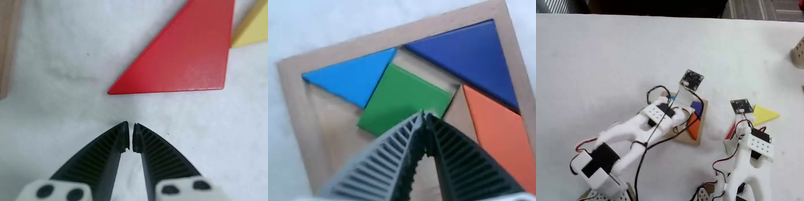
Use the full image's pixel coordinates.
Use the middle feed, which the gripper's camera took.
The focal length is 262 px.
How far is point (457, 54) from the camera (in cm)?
13.6
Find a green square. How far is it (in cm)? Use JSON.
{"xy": [407, 100], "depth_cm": 13.3}
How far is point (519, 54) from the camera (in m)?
0.139
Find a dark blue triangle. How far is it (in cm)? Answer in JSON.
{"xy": [466, 57], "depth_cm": 13.6}
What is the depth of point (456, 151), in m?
0.100
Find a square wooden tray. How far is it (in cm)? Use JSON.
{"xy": [519, 65], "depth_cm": 13.8}
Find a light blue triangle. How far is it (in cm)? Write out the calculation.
Position in the image: (350, 77)
Opposite edges: (348, 60), (361, 107)
Size in the image = √((361 - 348)² + (107 - 60)²) = 49 px
Actual size ≈ 2.4 cm
Distance = focal length × actual size / size in the image = 262 × 2.4 / 49 = 12.8 cm
